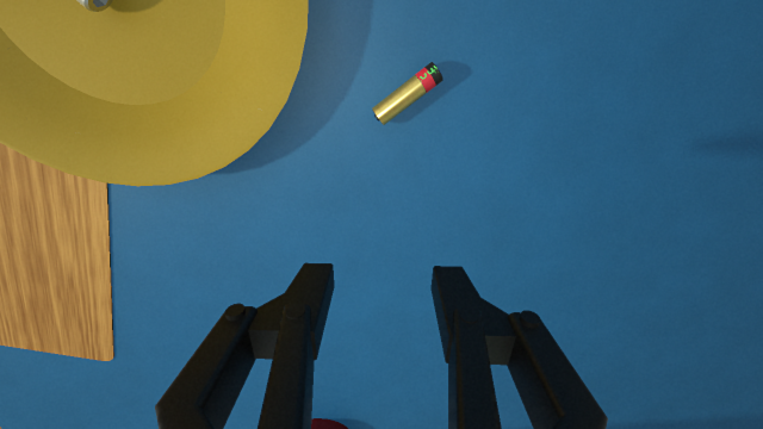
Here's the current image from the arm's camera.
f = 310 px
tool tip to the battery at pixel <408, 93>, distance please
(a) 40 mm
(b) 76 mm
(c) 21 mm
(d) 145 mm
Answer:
(d) 145 mm
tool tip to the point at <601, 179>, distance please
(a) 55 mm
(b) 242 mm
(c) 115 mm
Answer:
(b) 242 mm
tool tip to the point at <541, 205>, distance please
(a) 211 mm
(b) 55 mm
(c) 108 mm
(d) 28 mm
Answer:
(a) 211 mm
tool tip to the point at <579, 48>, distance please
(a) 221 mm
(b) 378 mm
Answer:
(a) 221 mm
